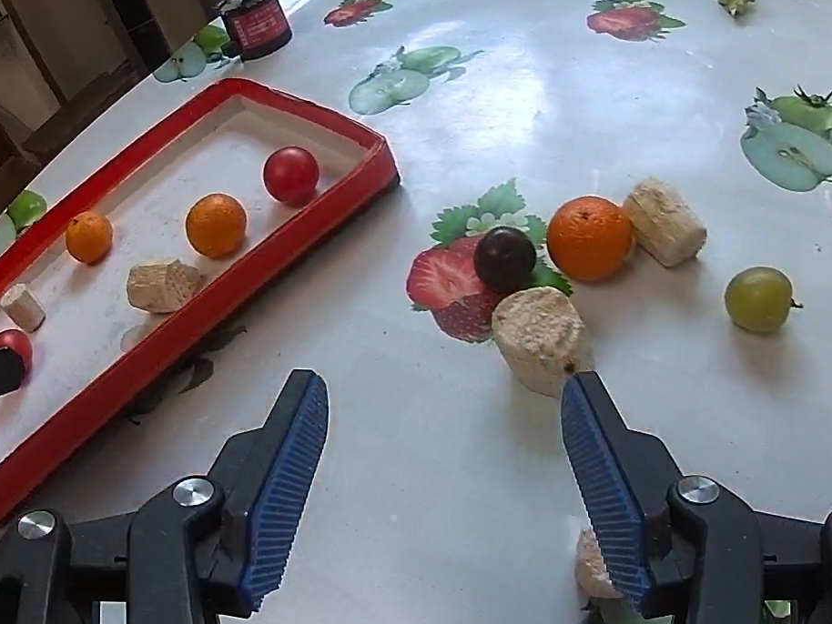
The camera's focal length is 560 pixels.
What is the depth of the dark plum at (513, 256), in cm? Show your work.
True size ≈ 2.7 cm
Opposite edges: (475, 271), (535, 248)
Size in the image = √((535 - 475)² + (271 - 248)²) = 64 px
Distance from the camera = focal length · true size / size in the image = 560 · 2.7 / 64 = 23.6 cm
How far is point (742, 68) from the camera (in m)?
0.32
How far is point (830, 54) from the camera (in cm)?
31.0
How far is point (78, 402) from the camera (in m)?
0.20
